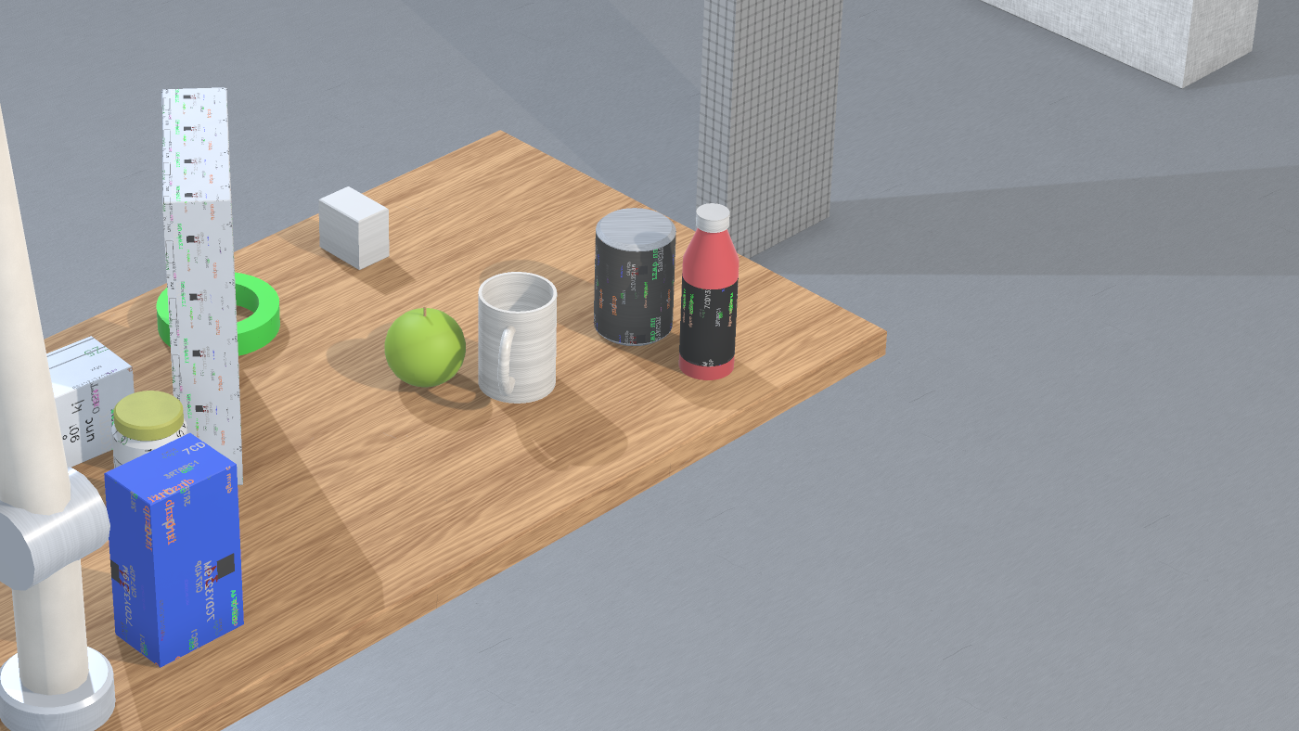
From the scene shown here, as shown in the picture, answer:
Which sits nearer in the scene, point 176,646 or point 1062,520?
point 176,646

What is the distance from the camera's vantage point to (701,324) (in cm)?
316.2

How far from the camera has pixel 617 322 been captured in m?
3.224

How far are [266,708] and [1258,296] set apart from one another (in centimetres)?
149.7

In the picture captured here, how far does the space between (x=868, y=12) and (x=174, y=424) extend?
242.8 centimetres

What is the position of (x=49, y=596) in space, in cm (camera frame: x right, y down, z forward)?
(-46.0, 17.7, 267.8)

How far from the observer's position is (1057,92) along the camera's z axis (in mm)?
4973

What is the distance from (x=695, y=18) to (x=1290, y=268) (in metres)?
1.025

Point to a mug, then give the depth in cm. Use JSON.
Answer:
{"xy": [517, 337], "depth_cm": 311.5}

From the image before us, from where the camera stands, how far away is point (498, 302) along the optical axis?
316.9 centimetres

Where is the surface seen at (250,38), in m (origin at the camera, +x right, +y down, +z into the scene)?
(-0.577, -0.473, 5.042)

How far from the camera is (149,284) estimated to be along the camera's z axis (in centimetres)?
447.3

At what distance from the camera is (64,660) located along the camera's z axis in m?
2.715

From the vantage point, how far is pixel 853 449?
4202 millimetres

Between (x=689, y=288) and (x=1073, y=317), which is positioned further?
(x=1073, y=317)

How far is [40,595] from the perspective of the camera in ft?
8.778

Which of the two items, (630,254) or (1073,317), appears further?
(1073,317)

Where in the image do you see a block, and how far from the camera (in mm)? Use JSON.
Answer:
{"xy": [353, 227], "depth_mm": 3317}

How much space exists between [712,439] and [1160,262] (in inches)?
62.54
